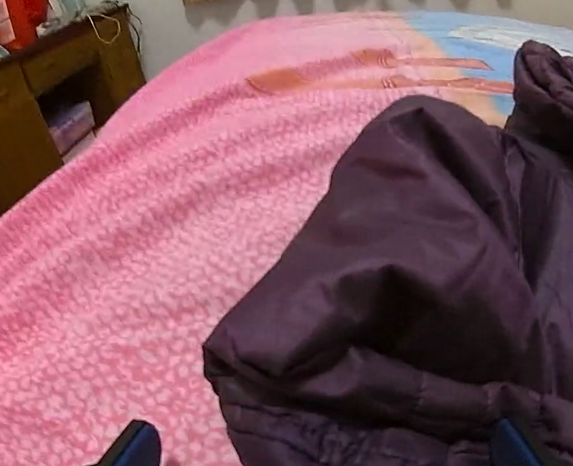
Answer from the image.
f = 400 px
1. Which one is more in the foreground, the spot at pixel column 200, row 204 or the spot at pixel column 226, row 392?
The spot at pixel column 226, row 392
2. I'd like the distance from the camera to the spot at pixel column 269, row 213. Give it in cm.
20.7 centimetres
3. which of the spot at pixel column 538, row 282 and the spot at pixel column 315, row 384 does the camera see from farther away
The spot at pixel column 538, row 282
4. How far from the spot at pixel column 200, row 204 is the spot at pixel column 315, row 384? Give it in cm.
15.5 centimetres
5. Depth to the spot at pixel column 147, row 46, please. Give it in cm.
182.5 centimetres
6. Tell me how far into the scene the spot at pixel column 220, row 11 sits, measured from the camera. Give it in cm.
169.1 centimetres
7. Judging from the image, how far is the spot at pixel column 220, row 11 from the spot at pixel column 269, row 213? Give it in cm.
186.2 centimetres
